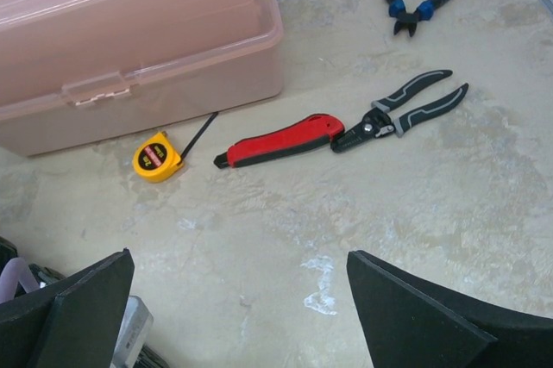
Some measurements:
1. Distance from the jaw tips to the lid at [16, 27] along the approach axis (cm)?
Roughly 27.7 centimeters.
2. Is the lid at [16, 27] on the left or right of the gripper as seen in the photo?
Easy: left.
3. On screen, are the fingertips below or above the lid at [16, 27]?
In the photo, the fingertips are below the lid at [16, 27].
